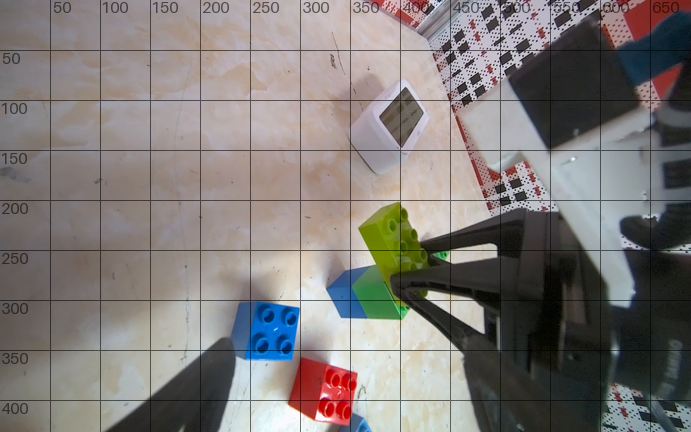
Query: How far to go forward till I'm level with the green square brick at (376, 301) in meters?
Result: 0.083m
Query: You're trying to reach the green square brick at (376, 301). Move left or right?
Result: Right
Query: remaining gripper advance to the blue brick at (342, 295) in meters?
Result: 0.106m
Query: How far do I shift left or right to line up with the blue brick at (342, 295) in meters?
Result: Left: 0.005m
